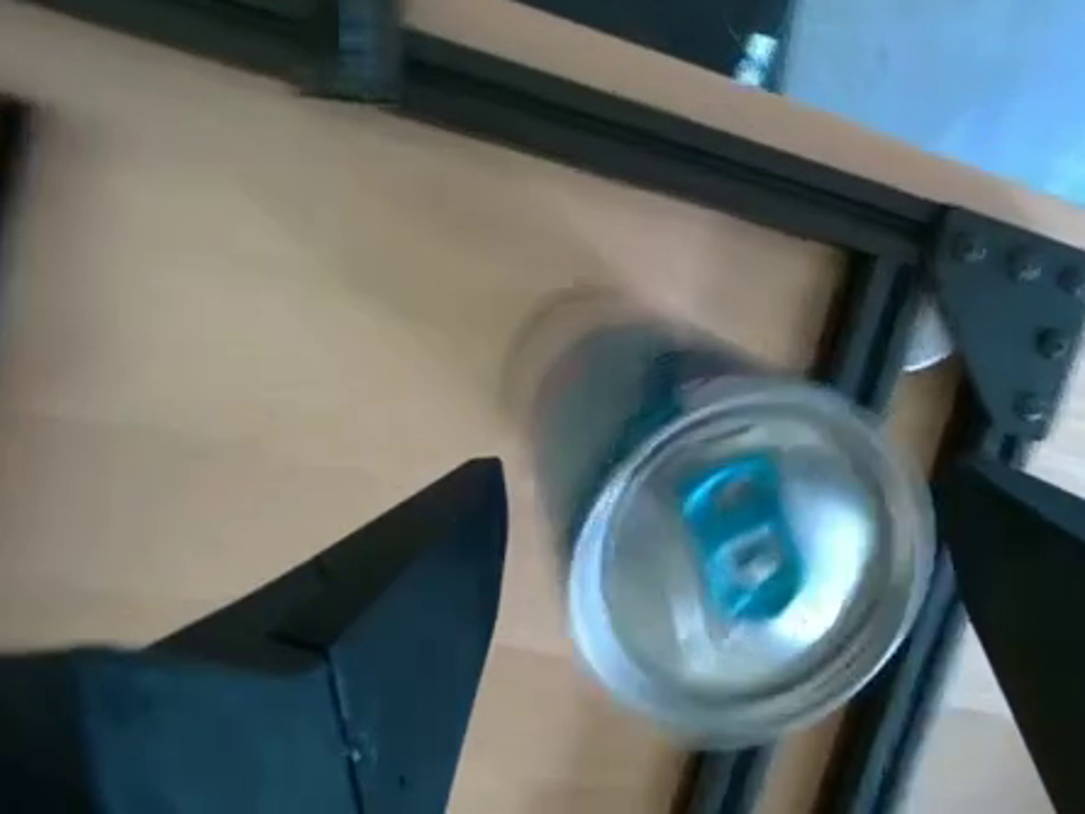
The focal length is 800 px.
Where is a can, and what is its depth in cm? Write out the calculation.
Position in the image: (739, 510)
Edge pixels: (622, 701), (772, 370)
Span in the image = √((772 − 622)² + (701 − 370)²) = 363 px
Real span ≈ 5.0 cm
Distance = focal length × real span / span in the image = 800 × 5.0 / 363 = 11.0 cm
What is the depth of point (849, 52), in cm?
110.0
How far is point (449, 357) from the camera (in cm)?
22.7
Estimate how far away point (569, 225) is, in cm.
22.6
